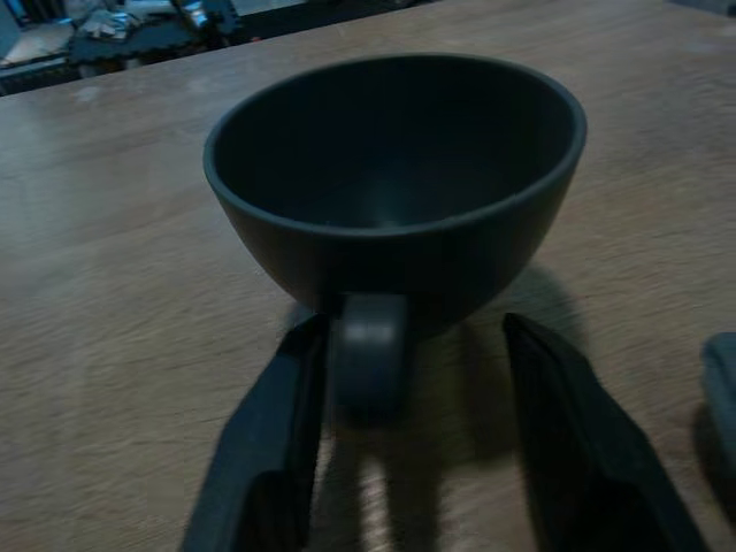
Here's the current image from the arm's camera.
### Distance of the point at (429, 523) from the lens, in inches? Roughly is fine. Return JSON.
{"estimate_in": 4}

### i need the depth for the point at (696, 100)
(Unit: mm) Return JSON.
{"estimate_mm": 231}

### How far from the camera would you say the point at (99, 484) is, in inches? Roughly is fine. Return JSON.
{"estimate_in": 5}

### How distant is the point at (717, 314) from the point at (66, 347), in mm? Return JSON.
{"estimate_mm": 210}

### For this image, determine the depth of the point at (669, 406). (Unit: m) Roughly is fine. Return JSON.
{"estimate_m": 0.12}

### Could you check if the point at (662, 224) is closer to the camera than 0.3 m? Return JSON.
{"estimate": true}

